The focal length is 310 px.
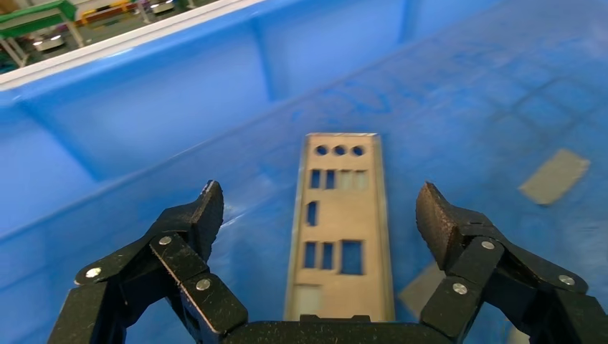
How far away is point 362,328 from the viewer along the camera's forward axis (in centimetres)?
7.3
